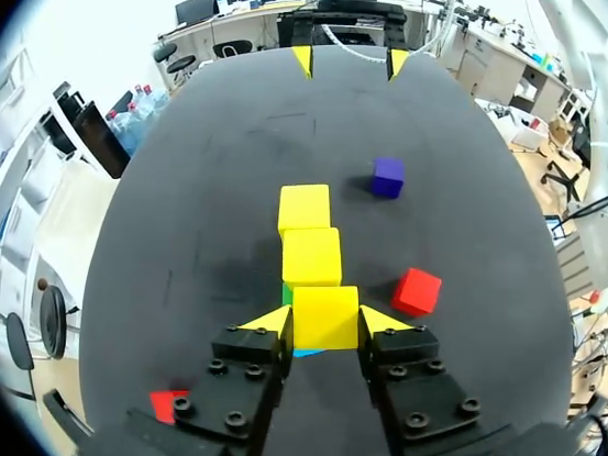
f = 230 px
| sensor-to-spot at (440, 153) distance | 0.27 m. |
| sensor-to-end yellow cube at (327, 319) distance | 0.10 m. |
| sensor-to-spot at (277, 45) distance | 2.24 m. |
